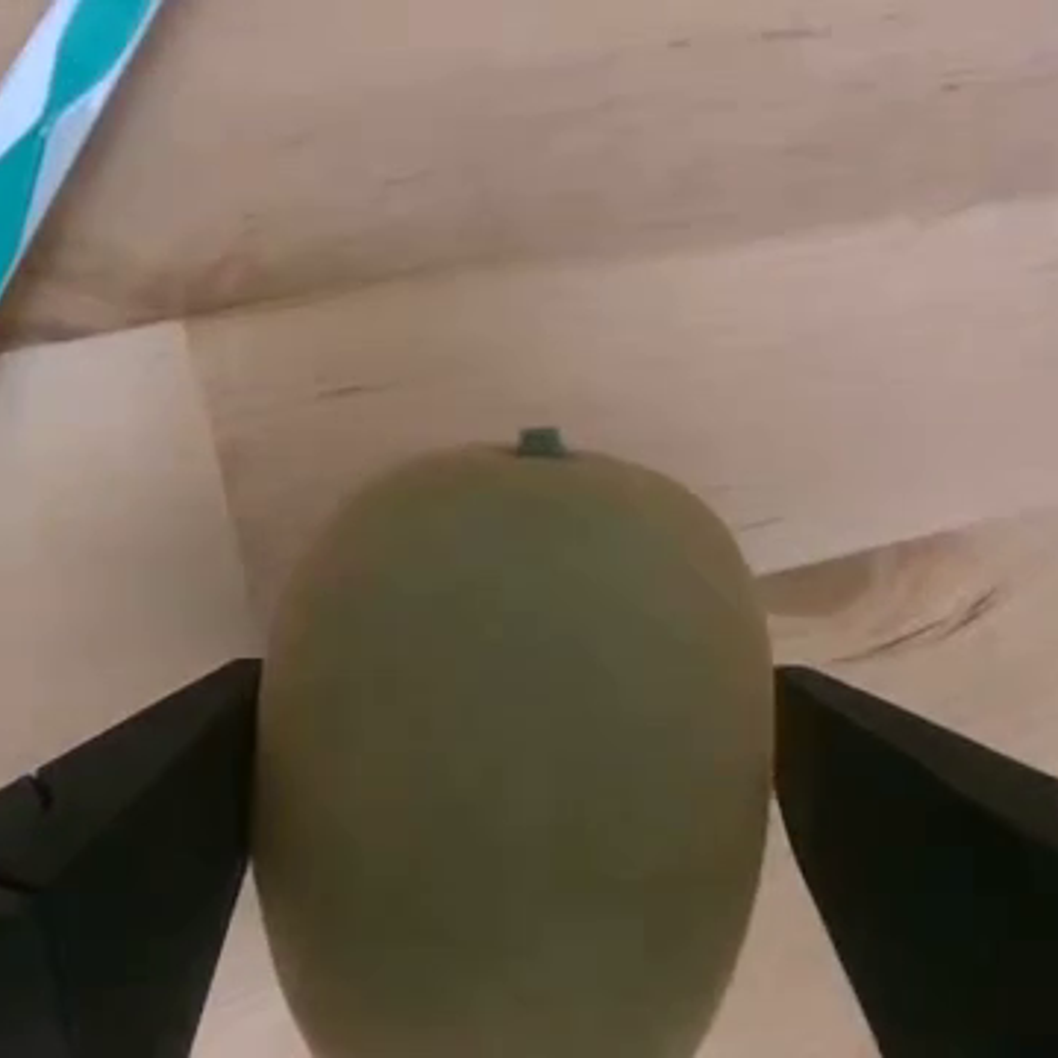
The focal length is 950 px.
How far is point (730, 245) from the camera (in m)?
0.12
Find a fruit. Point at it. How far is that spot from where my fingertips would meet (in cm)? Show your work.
Where the fingertips would meet: pixel (539, 695), depth ≈ 10.9 cm
Fruit: pixel (509, 803), depth ≈ 8.6 cm
Forward = object depth - fingertip depth = 8.6 - 10.9 = -2.3 cm
Right of the fingertips ≈ -0.5 cm
Down from the fingertips ≈ 0.6 cm
Distance = sqrt(forward^2 + right^2 + down^2) = sqrt((-2.3)^2 + (-0.5)^2 + 0.6^2) = 2.4 cm
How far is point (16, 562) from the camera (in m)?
0.11
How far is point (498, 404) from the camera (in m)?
0.12
